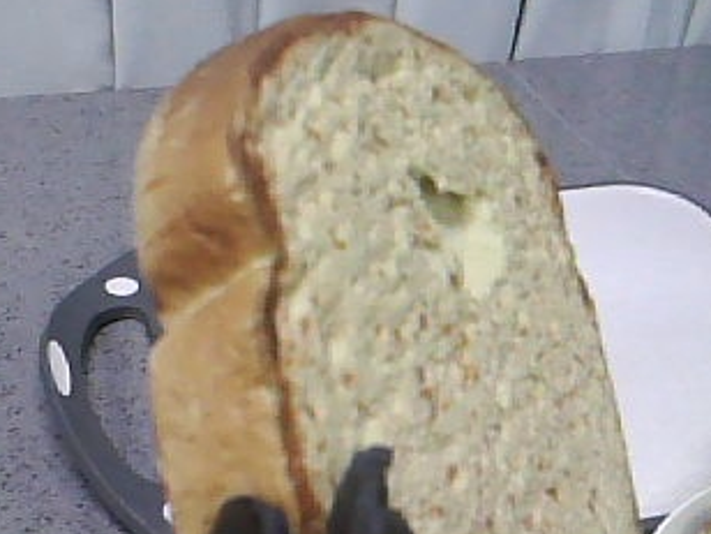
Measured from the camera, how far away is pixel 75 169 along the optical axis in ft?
2.06

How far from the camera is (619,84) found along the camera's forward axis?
30.93 inches

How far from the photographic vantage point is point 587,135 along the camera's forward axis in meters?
0.72

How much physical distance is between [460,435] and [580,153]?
57.1 centimetres

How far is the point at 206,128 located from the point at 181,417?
0.03 meters

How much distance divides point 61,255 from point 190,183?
0.45 metres

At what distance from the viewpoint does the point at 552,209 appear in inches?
6.88

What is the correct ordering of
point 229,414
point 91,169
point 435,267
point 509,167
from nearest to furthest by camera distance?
1. point 229,414
2. point 435,267
3. point 509,167
4. point 91,169

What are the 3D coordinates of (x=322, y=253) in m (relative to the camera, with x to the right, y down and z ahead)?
(-0.004, -0.002, 0.130)

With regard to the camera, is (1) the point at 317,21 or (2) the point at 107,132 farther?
(2) the point at 107,132

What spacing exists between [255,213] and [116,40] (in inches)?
23.96

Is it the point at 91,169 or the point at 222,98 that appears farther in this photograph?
the point at 91,169

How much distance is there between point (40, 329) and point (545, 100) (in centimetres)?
39.0

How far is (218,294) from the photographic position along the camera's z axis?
0.412 ft

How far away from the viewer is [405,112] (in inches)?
5.91

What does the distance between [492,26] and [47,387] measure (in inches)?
18.40

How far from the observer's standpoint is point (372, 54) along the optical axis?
0.15m

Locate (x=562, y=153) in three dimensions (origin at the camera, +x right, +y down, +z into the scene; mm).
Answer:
(124, -68, 692)

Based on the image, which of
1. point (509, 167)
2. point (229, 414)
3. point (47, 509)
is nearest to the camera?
point (229, 414)

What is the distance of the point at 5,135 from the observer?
0.66 meters

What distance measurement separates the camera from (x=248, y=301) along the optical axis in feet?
0.40

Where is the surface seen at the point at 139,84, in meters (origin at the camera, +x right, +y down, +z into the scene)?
(-0.137, -0.116, 0.724)

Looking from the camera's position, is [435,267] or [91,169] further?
[91,169]
